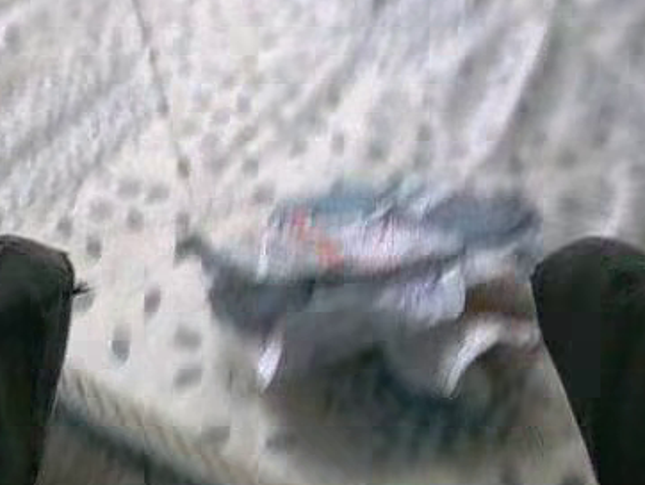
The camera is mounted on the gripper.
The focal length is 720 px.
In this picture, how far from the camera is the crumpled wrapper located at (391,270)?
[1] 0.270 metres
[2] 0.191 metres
2
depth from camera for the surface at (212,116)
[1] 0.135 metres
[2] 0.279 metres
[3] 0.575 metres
2
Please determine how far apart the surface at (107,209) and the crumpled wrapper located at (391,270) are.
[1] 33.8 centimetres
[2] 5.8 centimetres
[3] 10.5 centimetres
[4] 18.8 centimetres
3
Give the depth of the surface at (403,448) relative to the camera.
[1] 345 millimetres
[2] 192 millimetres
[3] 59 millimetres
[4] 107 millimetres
2
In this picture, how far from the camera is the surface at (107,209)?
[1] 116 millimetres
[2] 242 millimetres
2
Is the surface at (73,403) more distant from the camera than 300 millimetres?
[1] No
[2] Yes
1
